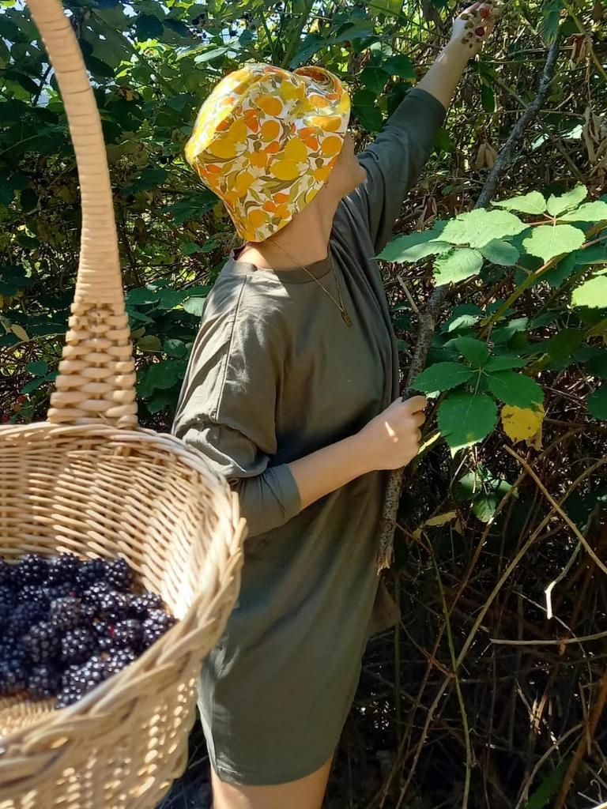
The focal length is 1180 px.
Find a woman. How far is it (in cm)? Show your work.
Position in the image: (304, 405)
Edge pixels: (276, 807), (322, 71)
Span in the image = sqrt((322 - 276)^2 + (807 - 71)^2) = 737 px
Real span: about 113.1 cm
Depth = focal length * real span / span in the image = 1180 * 113.1 / 737 = 181.1 cm
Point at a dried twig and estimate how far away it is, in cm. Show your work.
Position in the image: (442, 294)
Edge pixels: (377, 569), (559, 35)
Span in the image = sqrt((559 - 377)^2 + (569 - 35)^2) = 564 px
Real span: about 89.6 cm
Depth = focal length * real span / span in the image = 1180 * 89.6 / 564 = 187.5 cm
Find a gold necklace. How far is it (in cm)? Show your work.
Position in the image: (322, 287)
Edge pixels: (271, 238), (352, 325)
Span in the image = sqrt((352 - 271)^2 + (325 - 238)^2) = 119 px
Real span: about 18.2 cm
Depth = focal length * real span / span in the image = 1180 * 18.2 / 119 = 180.5 cm
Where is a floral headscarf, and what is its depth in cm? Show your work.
Position in the image: (269, 143)
Edge pixels: (229, 212), (311, 67)
Span in the image = sqrt((311 - 229)^2 + (212 - 67)^2) = 167 px
Real span: about 24.4 cm
Depth = focal length * real span / span in the image = 1180 * 24.4 / 167 = 172.4 cm
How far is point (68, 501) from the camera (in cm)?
171.4
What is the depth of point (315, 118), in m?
1.712
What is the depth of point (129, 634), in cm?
153.1
